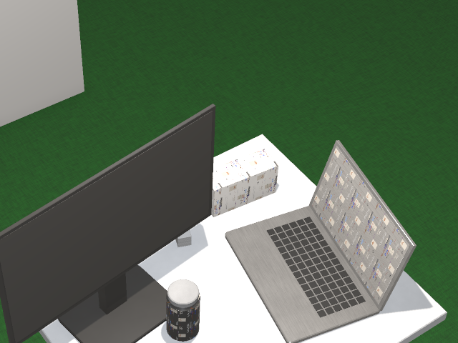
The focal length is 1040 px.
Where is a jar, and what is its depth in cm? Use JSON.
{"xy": [182, 310], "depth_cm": 209.1}
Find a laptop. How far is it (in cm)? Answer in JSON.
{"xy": [325, 254], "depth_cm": 233.6}
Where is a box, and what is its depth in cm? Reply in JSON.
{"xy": [243, 181], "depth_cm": 238.4}
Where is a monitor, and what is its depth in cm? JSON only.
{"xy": [108, 241], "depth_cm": 202.7}
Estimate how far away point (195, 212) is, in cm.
220.5
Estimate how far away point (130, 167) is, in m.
1.941
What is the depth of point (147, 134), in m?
3.670
